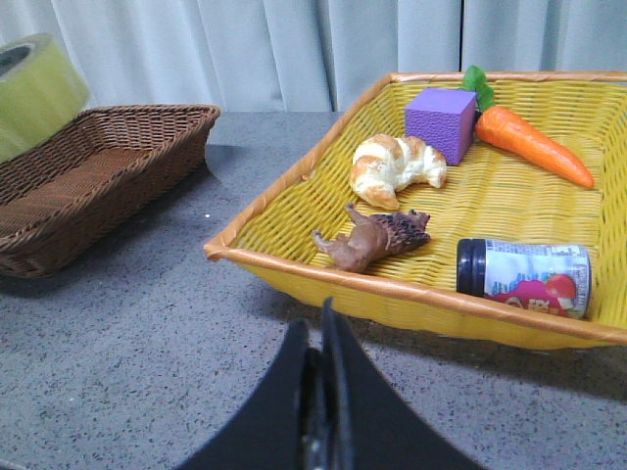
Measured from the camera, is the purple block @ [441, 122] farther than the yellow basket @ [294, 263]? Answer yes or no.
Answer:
Yes
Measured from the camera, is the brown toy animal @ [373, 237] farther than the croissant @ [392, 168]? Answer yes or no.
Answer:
No
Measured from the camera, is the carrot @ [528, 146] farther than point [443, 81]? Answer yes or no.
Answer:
No
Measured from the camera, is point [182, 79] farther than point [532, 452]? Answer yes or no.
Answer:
Yes
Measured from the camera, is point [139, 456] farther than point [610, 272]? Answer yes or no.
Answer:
No
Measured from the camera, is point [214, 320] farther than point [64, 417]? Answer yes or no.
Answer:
Yes
